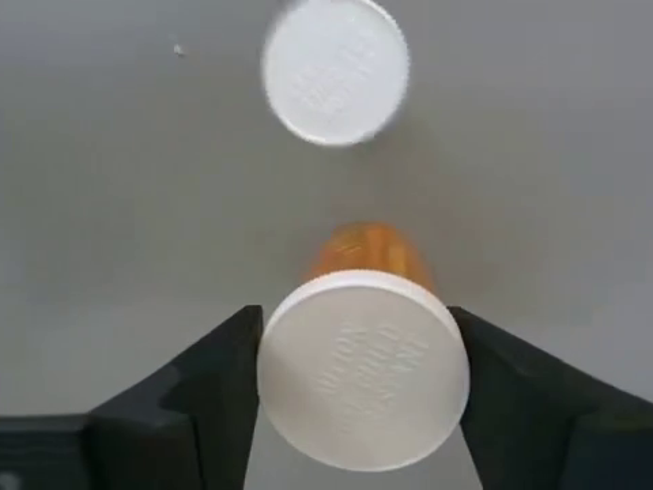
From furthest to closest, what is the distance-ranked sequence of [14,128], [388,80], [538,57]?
[14,128] > [538,57] > [388,80]

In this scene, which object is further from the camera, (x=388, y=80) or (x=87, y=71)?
(x=87, y=71)

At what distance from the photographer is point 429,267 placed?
0.491ft

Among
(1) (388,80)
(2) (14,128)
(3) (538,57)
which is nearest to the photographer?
(1) (388,80)

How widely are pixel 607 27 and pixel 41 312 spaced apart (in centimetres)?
21.5

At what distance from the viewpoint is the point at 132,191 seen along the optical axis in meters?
0.151

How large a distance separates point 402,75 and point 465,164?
2.78 inches

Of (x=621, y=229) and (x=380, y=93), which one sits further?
(x=621, y=229)

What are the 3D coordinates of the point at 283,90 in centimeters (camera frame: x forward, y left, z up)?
(7.8, 0.8, 2.7)

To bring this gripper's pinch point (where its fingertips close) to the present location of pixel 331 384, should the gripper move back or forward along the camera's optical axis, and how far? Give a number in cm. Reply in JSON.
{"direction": "back", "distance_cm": 2.7}

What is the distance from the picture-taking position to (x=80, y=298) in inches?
6.51

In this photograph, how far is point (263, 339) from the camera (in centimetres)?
8.3

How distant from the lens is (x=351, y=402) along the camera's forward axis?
0.083 m

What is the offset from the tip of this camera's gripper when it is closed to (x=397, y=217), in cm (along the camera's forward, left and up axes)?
(3.6, -1.7, 2.9)

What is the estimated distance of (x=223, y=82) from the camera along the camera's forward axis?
0.138 metres

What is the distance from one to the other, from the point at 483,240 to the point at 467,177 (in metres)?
0.022

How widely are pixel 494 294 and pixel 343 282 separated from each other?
9.0 centimetres

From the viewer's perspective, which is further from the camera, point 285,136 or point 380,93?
point 285,136

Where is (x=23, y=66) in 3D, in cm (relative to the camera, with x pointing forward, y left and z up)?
(14.3, 10.1, 6.0)

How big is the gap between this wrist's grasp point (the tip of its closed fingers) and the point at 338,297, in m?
0.033

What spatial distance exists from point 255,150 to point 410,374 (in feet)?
0.300

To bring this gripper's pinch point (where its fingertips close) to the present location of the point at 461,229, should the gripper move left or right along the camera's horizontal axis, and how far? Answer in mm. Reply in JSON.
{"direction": "right", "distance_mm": 37}

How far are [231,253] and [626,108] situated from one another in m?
0.131

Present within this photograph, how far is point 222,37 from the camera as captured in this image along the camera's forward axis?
0.442 ft

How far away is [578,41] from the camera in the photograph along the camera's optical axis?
0.127 m

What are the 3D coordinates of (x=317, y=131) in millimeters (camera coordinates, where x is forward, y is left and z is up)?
(79, 2, 20)

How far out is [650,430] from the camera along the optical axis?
49mm
